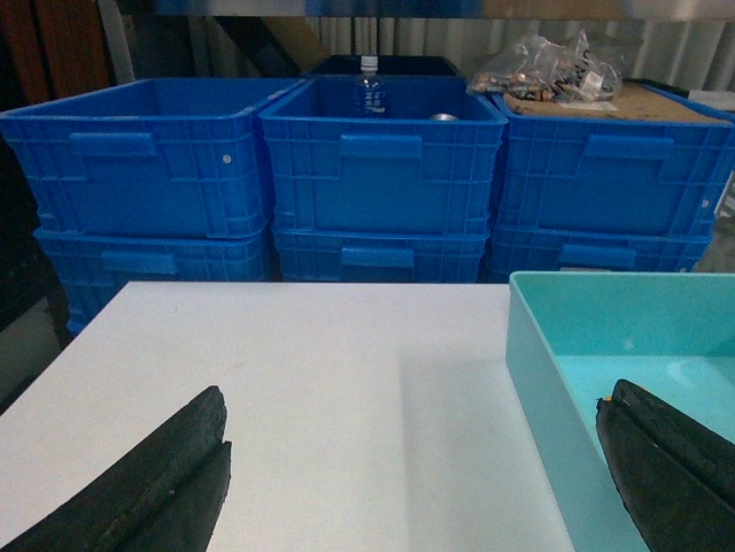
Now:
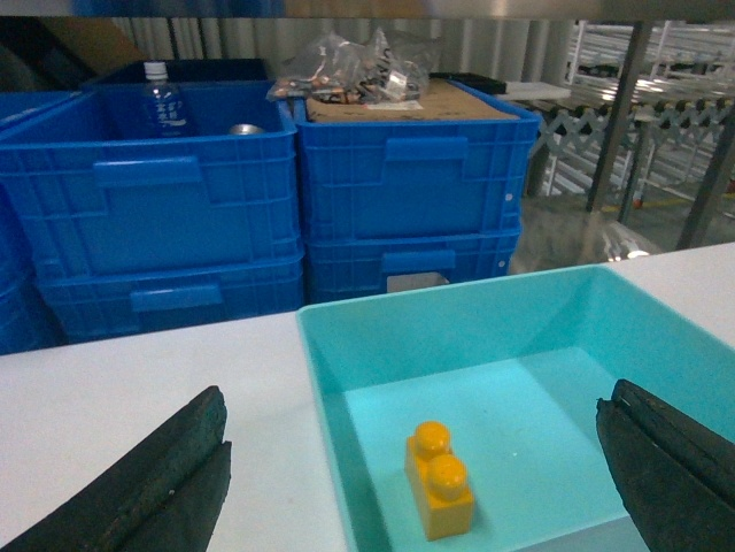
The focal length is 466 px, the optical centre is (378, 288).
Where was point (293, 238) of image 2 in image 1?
[485, 218]
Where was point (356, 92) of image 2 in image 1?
[551, 91]
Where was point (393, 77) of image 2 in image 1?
[589, 78]
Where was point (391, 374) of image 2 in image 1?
[577, 348]
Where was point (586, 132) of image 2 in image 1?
out of view
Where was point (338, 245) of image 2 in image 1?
[521, 231]
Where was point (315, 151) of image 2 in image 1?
[517, 141]
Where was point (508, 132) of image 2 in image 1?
[718, 137]
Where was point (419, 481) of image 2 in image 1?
hidden
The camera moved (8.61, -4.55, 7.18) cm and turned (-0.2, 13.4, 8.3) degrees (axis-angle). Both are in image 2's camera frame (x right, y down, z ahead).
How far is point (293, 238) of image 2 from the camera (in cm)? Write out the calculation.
In image 1: (485, 218)
Lens distortion: small
Without the rotation = (485, 218) rotated by (0.2, -13.4, -8.3) degrees = (364, 211)
Parallax in x = 364 - 293 = 71 px
Pixels from centre = 364 - 378 = -14 px
Depth = (focal length × move right - pixels from centre × move ahead) / parallax = (466 × 8.61 - (-14) × 7.18) / 71 = (4012.26 - (-100.52)) / 71 = 4112.78 / 71 = 57.9 cm
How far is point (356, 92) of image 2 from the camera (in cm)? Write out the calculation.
In image 1: (551, 91)
Lens distortion: small
Without the rotation = (551, 91) rotated by (0.2, -13.4, -8.3) degrees = (407, 85)
Parallax in x = 407 - 356 = 51 px
Pixels from centre = 407 - 378 = 29 px
Depth = (focal length × move right - pixels from centre × move ahead) / parallax = (466 × 8.61 - 29 × 7.18) / 51 = (4012.26 - 208.22) / 51 = 3804.04 / 51 = 74.6 cm
